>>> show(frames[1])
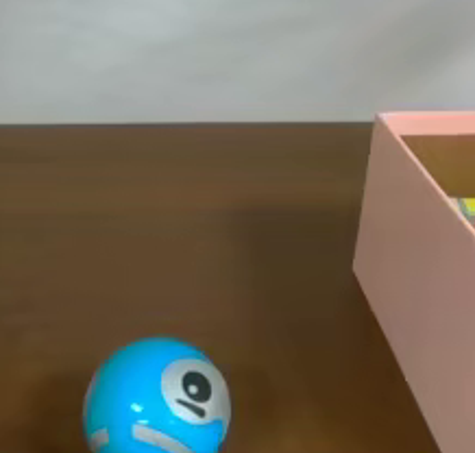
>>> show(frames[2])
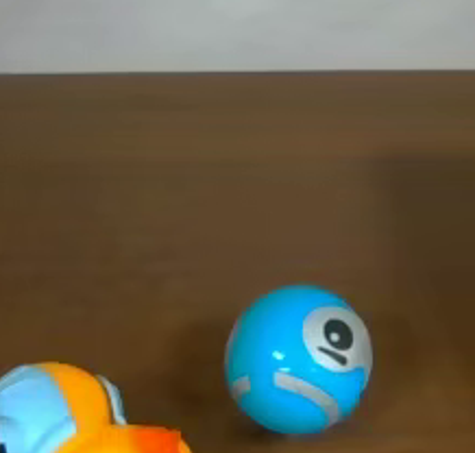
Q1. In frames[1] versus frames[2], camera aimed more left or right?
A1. right

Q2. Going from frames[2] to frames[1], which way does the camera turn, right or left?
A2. right

